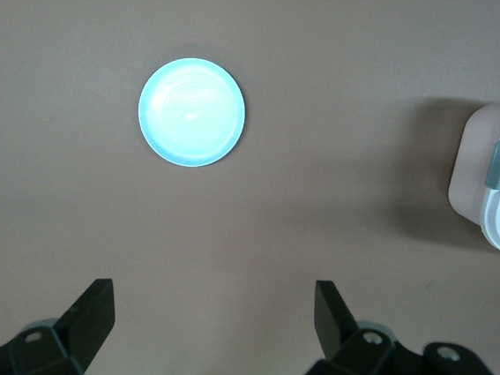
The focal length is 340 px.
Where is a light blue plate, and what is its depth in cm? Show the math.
Pixel: (190, 102)
Endpoints: (191, 58), (191, 166)
Size in the image = 166 - 58 = 108 px
Real size ~ 18.4 cm
Depth = focal length * real size / size in the image = 340 * 18.4 / 108 = 57.9 cm
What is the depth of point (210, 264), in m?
0.65
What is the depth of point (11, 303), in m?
0.68
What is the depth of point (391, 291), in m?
0.64
